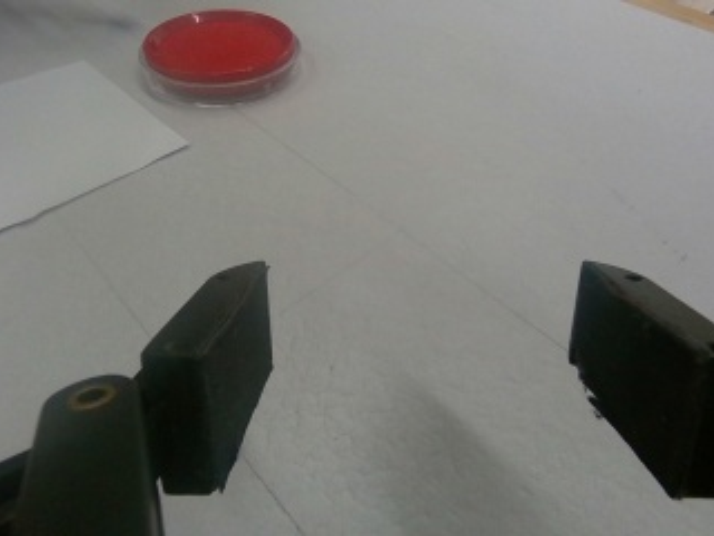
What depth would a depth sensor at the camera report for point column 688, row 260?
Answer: 7.0 inches.
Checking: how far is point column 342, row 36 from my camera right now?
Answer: 11.5 inches.
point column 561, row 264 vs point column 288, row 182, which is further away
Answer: Point column 288, row 182.
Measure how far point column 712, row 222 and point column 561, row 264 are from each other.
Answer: 3.0 inches.
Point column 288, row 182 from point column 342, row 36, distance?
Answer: 5.5 inches.
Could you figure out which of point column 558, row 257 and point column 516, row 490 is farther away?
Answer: Point column 558, row 257.
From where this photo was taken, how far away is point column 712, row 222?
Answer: 7.5 inches.
